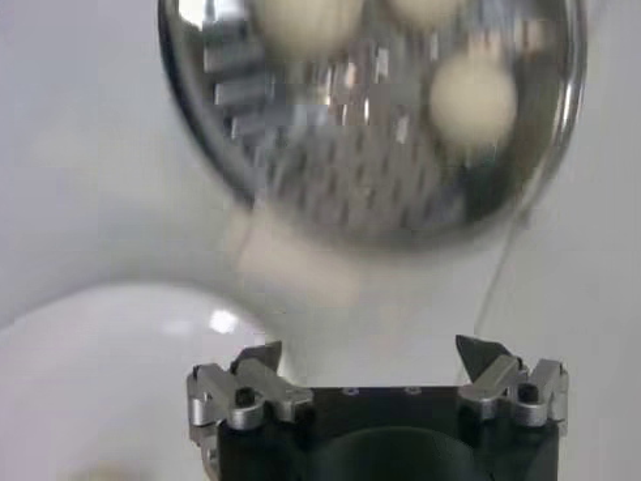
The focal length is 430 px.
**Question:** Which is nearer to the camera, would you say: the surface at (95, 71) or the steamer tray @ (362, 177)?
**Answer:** The steamer tray @ (362, 177) is in front.

